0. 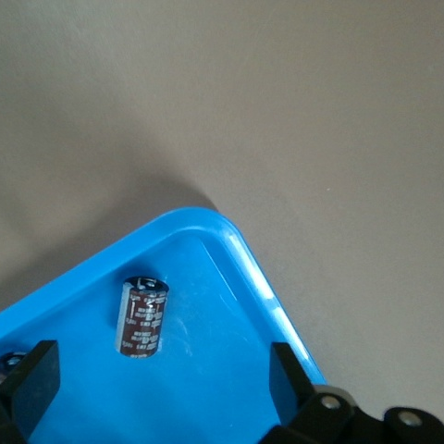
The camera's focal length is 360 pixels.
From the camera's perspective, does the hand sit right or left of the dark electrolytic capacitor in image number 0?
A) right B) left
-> A
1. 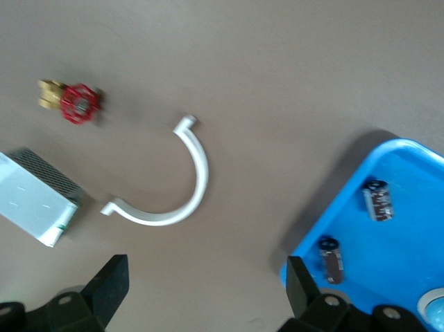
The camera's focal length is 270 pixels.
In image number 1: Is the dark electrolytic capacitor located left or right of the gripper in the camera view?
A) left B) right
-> B
